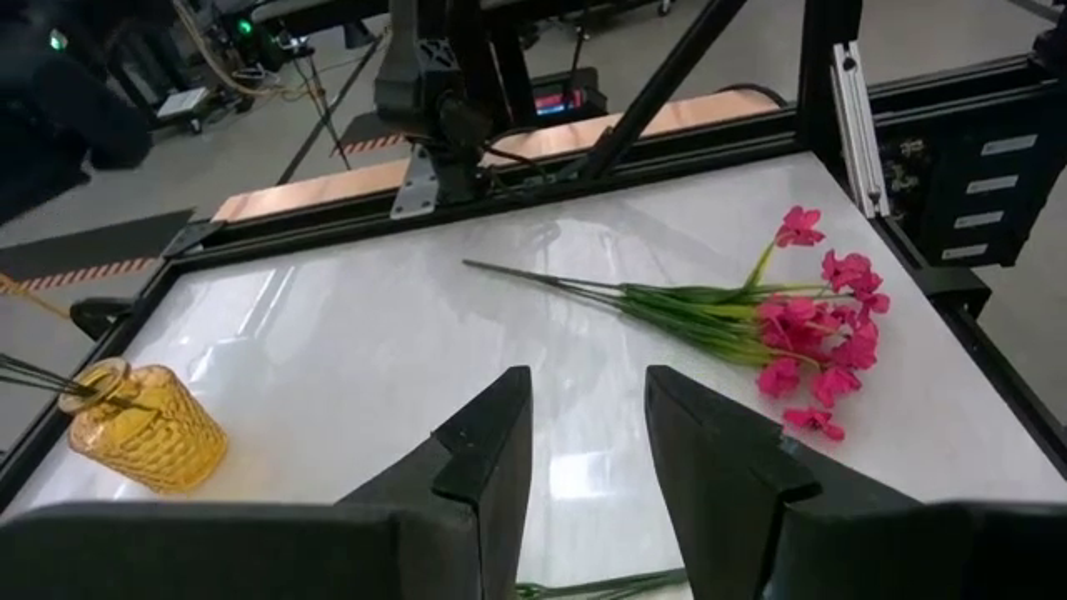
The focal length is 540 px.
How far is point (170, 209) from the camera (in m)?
2.92
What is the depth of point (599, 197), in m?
0.57
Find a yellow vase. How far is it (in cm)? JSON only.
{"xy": [145, 430], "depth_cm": 37.7}
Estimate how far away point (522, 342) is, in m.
0.44
